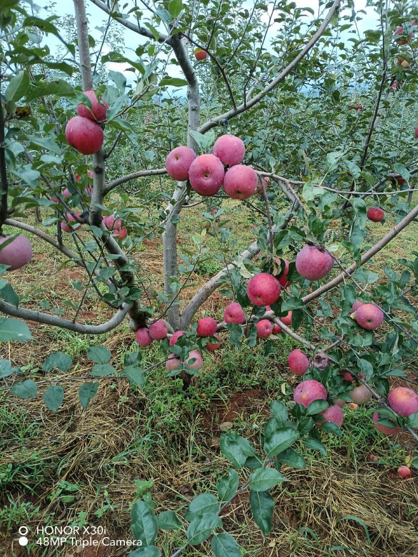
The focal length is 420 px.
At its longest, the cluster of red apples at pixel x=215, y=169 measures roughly 18 centimetres.
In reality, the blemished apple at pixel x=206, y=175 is 8 centimetres wide.
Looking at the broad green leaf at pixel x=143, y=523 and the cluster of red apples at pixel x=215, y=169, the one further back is the cluster of red apples.
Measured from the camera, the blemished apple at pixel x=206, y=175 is 78 centimetres away.
